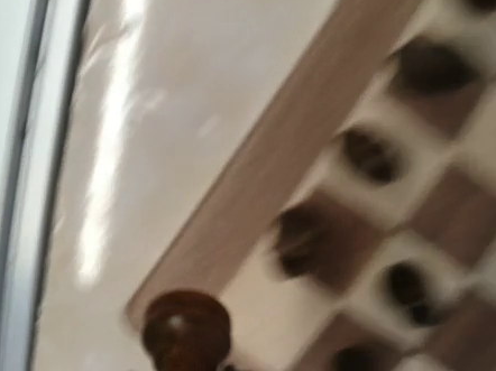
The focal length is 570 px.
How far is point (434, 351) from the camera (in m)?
0.167
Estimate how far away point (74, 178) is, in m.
0.217
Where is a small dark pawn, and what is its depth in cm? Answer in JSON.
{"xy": [430, 68], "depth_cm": 16.6}
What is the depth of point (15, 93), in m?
0.220
